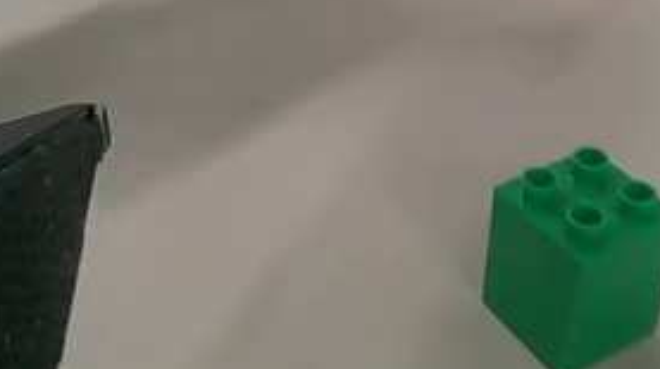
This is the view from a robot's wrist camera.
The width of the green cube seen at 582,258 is 2.1 in.
